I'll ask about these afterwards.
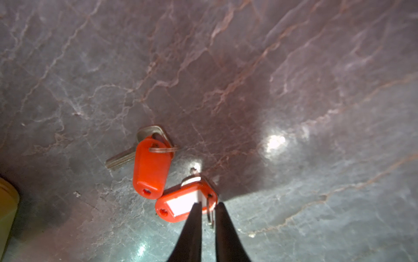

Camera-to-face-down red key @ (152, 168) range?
92 mm.

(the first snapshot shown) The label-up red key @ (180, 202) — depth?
103 mm.

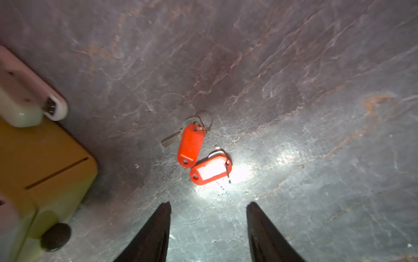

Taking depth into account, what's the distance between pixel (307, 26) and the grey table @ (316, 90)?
46 mm.

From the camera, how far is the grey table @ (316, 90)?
119 mm.

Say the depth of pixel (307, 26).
109 mm.

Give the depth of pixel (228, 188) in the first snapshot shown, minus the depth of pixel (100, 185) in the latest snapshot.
-105 mm.

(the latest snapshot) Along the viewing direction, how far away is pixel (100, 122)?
173 mm.

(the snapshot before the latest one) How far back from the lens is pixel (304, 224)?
100 mm.

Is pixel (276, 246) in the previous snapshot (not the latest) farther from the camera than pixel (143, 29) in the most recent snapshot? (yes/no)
No.

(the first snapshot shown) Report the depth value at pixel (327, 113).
72 mm.

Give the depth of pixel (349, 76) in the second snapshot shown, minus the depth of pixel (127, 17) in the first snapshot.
44 mm.

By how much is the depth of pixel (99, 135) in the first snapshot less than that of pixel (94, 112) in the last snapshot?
77 mm.

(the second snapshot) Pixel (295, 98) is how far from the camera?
124 mm.

